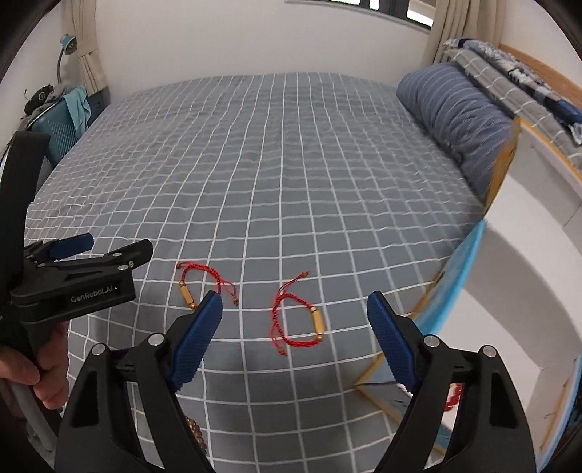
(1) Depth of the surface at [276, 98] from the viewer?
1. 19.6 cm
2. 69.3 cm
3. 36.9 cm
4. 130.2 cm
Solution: 2
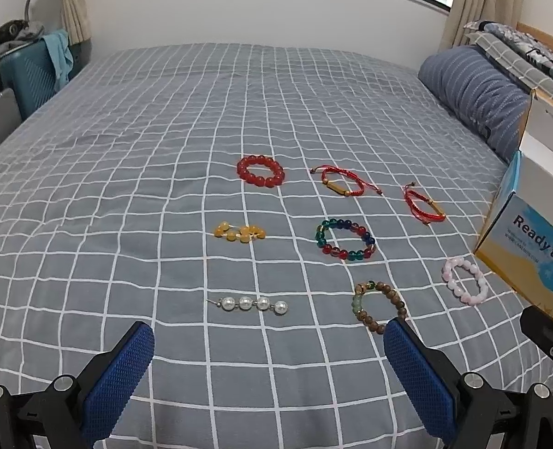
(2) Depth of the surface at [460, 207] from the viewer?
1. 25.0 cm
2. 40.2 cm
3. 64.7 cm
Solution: 2
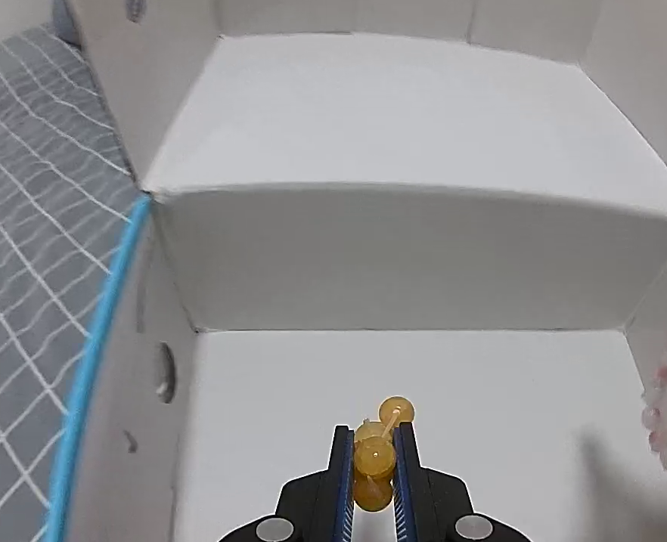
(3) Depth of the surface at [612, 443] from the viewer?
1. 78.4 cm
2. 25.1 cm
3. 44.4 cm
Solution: 2
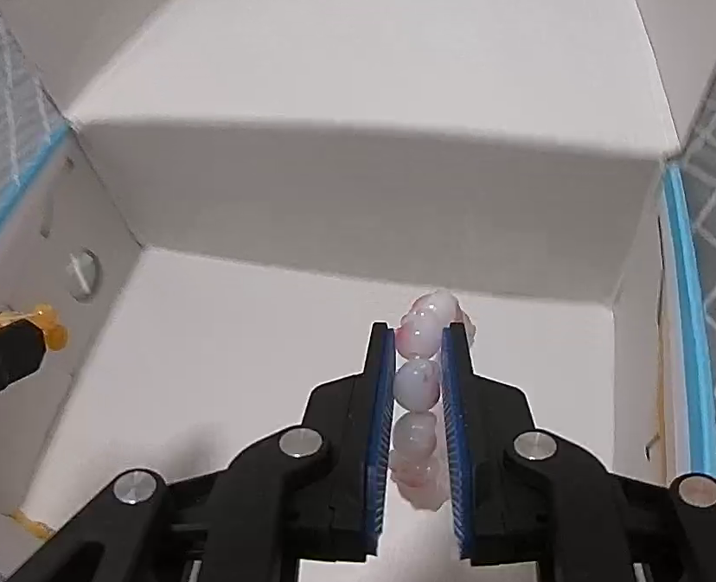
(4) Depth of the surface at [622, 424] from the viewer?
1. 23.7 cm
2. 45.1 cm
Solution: 1
